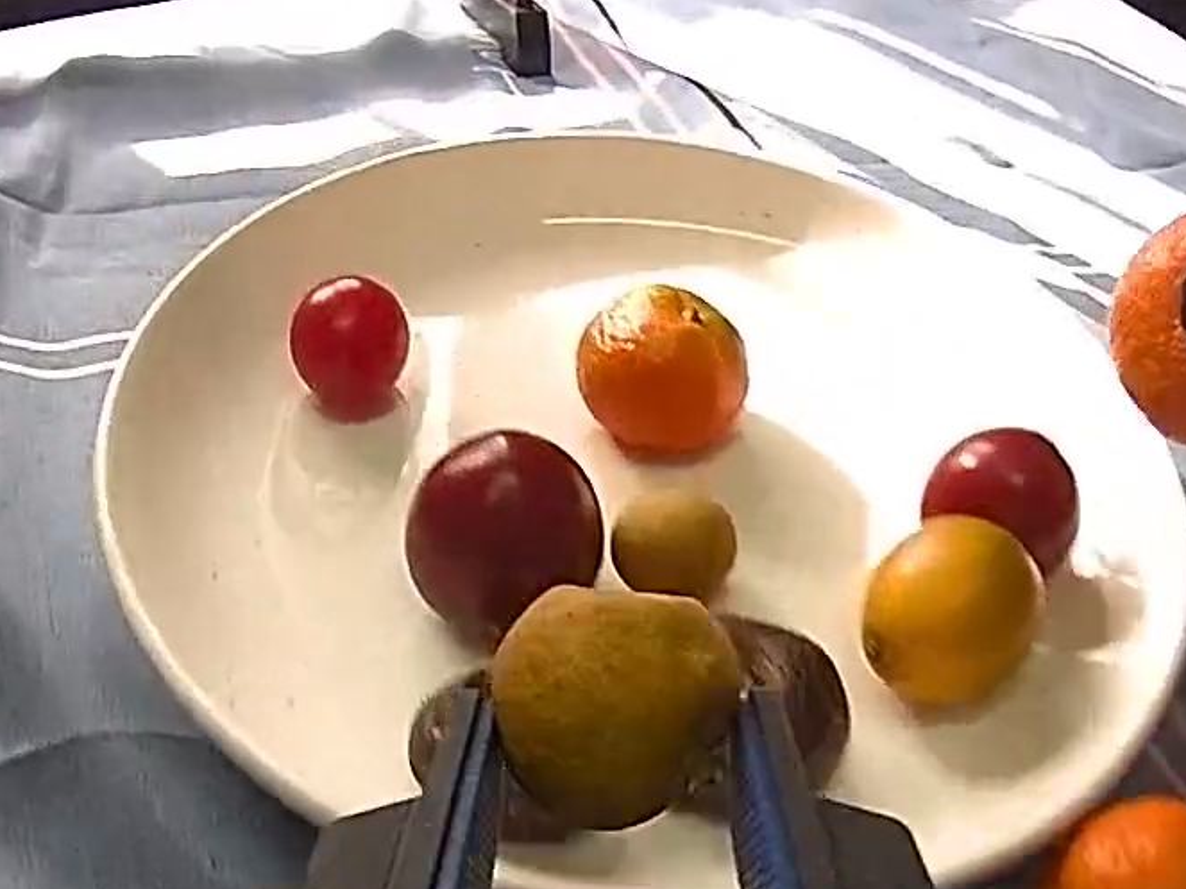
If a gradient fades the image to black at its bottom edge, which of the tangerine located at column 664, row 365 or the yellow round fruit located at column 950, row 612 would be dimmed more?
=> the yellow round fruit
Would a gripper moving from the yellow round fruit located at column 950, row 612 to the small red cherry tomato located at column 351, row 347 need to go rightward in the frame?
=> no
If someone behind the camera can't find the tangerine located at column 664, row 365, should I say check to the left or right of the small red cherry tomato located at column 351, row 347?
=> right
